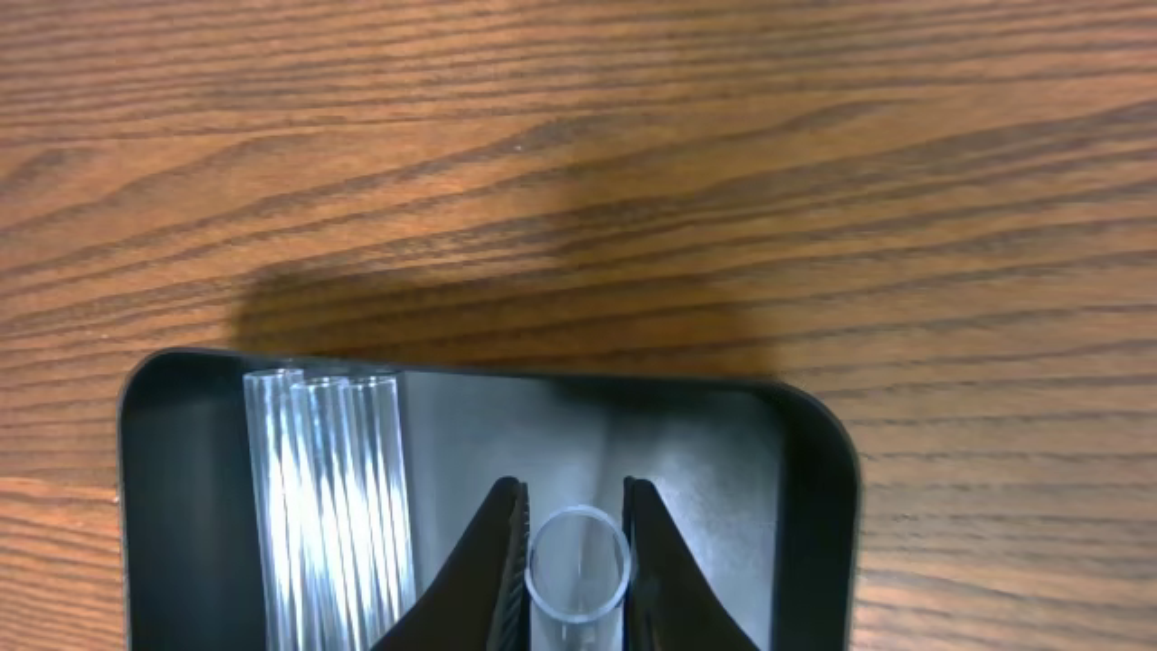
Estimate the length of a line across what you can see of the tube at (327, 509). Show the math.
Actual size ≈ 5.0 cm
Edges: (259, 516), (408, 501)
Size in pixels = √((408 − 259)² + (516 − 501)²) = 150 px
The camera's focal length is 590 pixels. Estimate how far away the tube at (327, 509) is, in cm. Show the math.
Distance from the camera = focal length × actual size ÷ size in pixels = 590 × 5.0 ÷ 150 = 19.7 cm
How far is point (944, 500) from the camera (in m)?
0.157
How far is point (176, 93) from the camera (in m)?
0.198
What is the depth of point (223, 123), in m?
0.195
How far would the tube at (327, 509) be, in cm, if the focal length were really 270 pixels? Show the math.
Distance from the camera = focal length × actual size ÷ size in pixels = 270 × 5.0 ÷ 150 = 9.0 cm
